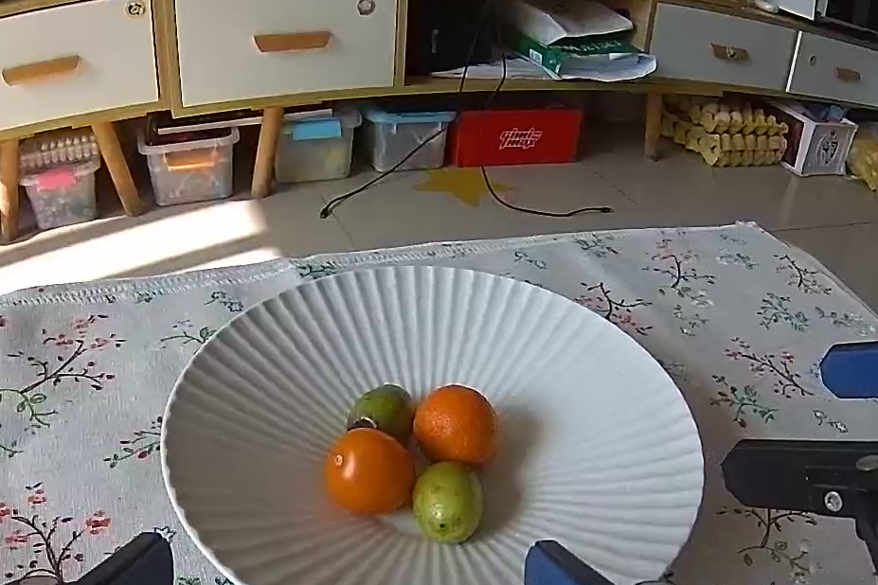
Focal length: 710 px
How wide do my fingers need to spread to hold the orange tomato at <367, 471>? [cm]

3.4 centimetres

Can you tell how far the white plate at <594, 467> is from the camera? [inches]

10.8 inches

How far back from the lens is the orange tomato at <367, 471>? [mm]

259 millimetres

